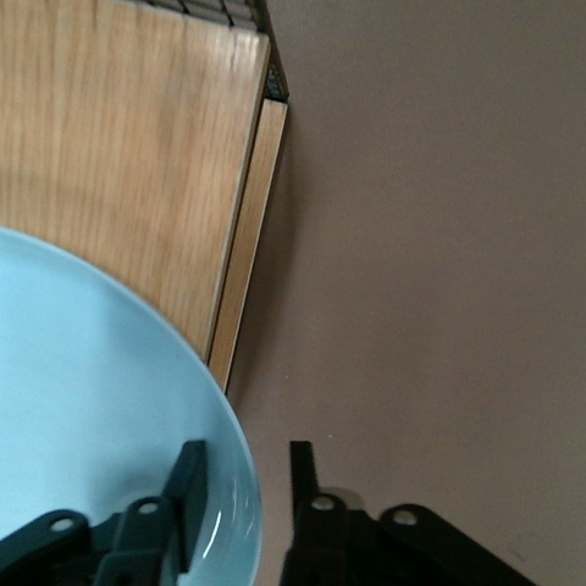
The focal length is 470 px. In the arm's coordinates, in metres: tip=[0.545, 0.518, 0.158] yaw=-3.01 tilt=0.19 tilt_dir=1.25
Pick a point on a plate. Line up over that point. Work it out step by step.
Plate: pixel (43, 391)
Where the gripper would land: (246, 466)
Offset right in the picture: about -0.066 m
Offset up in the picture: about 0.031 m
Picture right, in the arm's axes = (cos(yaw), sin(yaw)) = (cos(-3.01), sin(-3.01)) = (-0.991, -0.131)
Picture up, in the arm's axes = (-sin(yaw), cos(yaw)) = (0.131, -0.991)
Move = offset right * picture right + offset up * picture up = -0.066 * (-0.991, -0.131) + 0.031 * (0.131, -0.991) = (0.069, -0.022) m
New position = tip + move = (0.545, 0.518) + (0.069, -0.022) = (0.614, 0.496) m
Distance to move = sqrt(0.069^2 + (-0.022)^2) = 0.072 m
Lined up before the move (within 0.02 m)? 0.072 >= 0.02, so no
